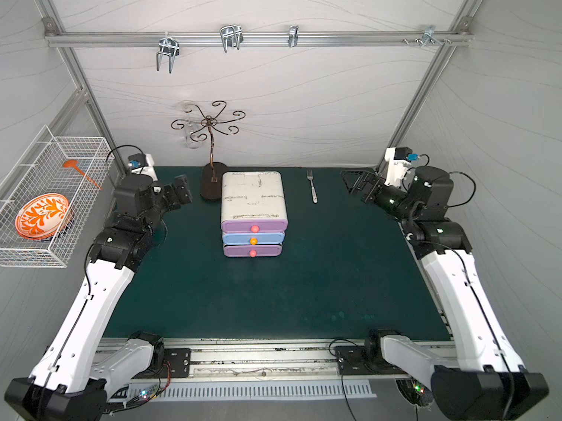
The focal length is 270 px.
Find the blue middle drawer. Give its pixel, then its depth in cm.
(228, 238), 86.5 cm
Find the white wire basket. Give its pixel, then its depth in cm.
(37, 211), 64.3 cm
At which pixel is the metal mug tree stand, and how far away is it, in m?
(213, 176), 1.150 m
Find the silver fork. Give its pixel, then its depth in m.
(310, 173), 1.214 m
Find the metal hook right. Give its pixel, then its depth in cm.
(428, 35), 78.4 cm
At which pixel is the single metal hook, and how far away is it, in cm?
(293, 37), 79.9 cm
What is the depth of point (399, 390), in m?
0.710
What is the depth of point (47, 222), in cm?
64.1
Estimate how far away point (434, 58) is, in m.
0.894
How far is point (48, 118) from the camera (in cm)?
80.3
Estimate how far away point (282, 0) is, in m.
0.766
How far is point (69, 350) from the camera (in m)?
0.387
